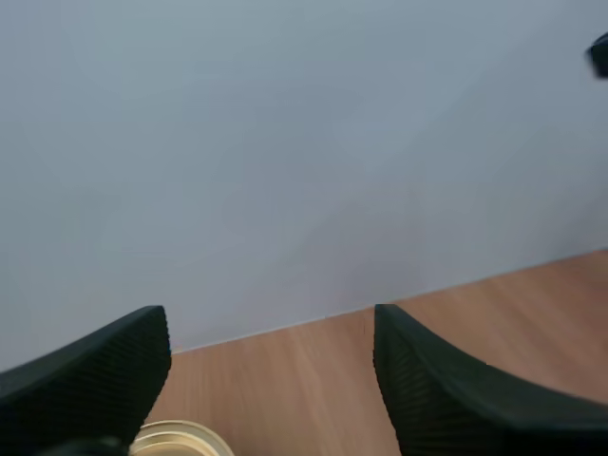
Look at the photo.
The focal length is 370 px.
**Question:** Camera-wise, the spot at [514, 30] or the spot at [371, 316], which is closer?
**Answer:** spot at [514, 30]

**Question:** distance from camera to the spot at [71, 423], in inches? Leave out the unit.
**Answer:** 2.9

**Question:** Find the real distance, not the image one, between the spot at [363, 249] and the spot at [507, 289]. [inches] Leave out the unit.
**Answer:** 10.6

